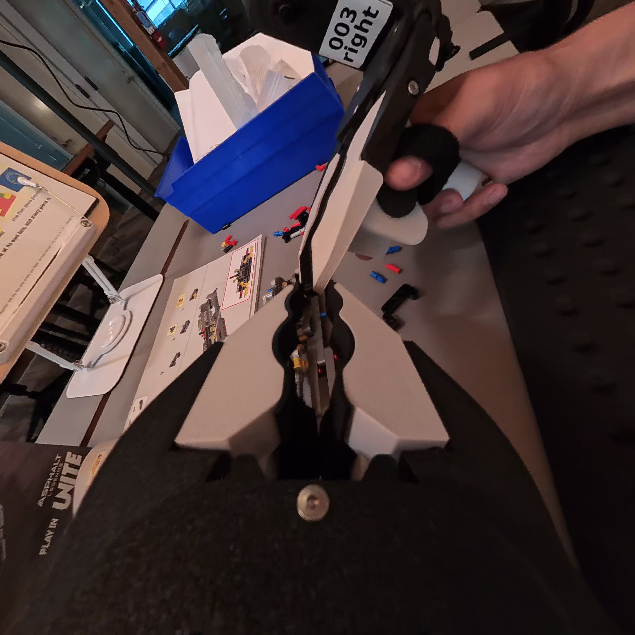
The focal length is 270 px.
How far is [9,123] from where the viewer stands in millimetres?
2867

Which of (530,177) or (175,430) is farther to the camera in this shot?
(530,177)

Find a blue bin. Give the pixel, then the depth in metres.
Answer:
[254, 161], 0.379 metres

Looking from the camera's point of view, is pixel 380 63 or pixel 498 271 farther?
pixel 498 271

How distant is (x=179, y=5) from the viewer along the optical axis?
4.47 metres

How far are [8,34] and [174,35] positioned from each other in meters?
2.31

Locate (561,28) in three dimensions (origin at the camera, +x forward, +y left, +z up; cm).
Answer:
(68.3, -62.7, 74.1)

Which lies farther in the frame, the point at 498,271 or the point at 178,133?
the point at 178,133

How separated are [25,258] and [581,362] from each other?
1.811 feet

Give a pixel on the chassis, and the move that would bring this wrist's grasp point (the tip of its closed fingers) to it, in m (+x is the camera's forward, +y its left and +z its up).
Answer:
(311, 347), offset (0.085, 0.006, -0.041)

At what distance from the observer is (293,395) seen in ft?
0.70

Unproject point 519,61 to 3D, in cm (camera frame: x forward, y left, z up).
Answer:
(14.1, -10.6, 13.5)

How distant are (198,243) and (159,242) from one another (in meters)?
0.18

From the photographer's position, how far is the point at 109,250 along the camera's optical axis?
3153 millimetres

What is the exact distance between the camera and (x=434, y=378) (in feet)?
0.27

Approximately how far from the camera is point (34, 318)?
1.068 ft

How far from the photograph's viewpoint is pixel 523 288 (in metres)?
0.17

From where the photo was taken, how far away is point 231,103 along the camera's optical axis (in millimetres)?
315

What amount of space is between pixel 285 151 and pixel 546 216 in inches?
12.77
